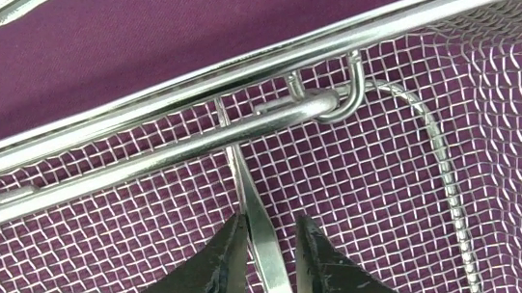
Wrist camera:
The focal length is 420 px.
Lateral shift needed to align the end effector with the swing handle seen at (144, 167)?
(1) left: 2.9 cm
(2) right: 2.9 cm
1
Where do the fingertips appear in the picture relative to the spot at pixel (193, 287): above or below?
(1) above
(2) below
1
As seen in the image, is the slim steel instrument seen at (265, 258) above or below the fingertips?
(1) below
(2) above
1
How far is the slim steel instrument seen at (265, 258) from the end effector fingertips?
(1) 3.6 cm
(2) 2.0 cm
2
